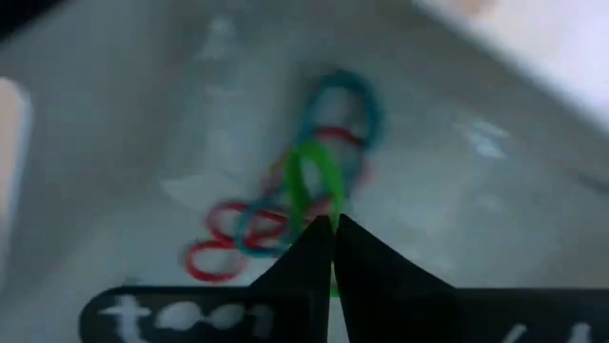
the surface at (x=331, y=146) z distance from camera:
0.111 meters
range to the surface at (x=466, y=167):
0.118 meters
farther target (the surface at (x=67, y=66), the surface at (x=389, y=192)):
the surface at (x=389, y=192)
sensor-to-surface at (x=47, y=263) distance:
0.122 meters
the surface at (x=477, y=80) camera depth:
0.105 meters
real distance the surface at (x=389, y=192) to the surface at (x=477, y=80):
0.049 meters
